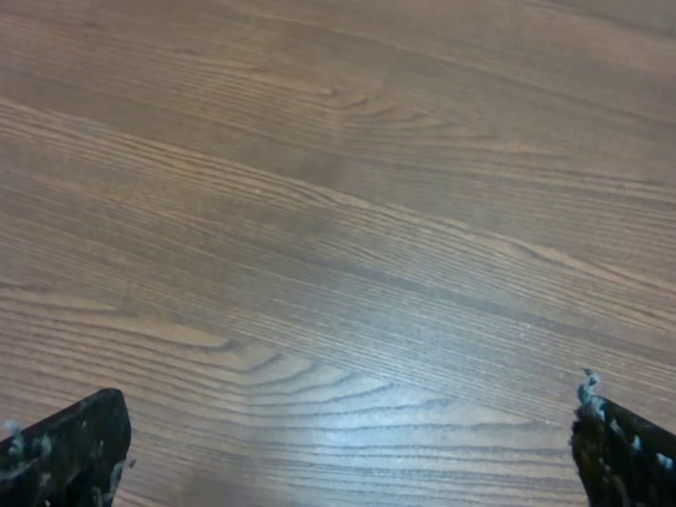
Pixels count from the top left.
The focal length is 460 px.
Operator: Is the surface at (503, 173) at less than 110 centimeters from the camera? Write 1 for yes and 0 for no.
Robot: 1
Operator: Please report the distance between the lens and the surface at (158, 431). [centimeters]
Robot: 33.8 centimeters
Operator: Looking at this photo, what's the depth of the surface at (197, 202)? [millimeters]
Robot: 419 millimeters
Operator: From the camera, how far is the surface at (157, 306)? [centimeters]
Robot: 37.6 centimeters
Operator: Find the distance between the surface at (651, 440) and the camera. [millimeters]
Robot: 70 millimeters
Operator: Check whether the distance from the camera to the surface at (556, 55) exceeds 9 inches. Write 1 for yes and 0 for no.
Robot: 1
